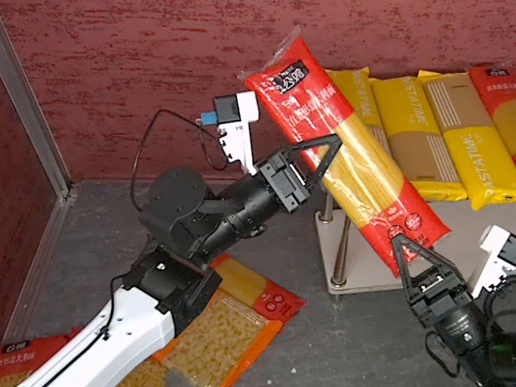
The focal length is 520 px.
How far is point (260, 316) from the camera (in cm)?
97.0
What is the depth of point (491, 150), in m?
0.78
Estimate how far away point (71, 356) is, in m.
0.47
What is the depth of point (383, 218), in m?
0.61
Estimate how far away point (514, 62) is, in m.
1.00
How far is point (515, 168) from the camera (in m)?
0.76
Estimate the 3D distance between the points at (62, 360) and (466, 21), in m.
0.87
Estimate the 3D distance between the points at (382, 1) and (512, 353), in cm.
65.9
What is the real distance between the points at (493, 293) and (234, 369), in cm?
48.7
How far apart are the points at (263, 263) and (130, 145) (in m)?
0.42
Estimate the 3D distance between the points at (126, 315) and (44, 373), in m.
0.09
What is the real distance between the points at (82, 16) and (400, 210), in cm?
71.9
